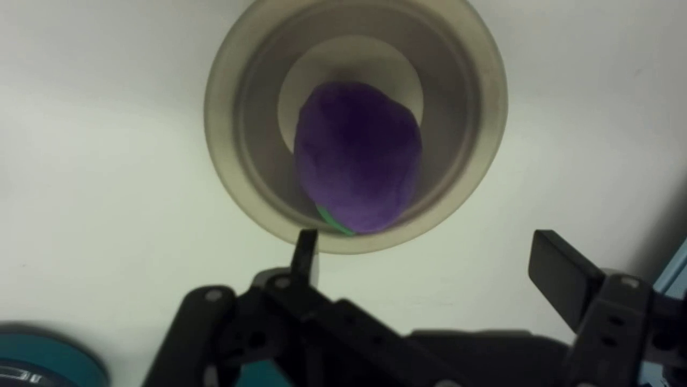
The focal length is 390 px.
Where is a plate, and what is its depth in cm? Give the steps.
Location: (491, 108)
Edges: (204, 127), (504, 127)
Span in pixels = 504 - 204 = 300 px
Physical span ≈ 15.9 cm
Distance from the camera = focal length * physical span / span in pixels = 390 * 15.9 / 300 = 20.7 cm
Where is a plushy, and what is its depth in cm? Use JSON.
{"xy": [357, 155], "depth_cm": 16.5}
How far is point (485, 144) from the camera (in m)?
0.220
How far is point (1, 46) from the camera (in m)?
0.204
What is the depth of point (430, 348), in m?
0.090
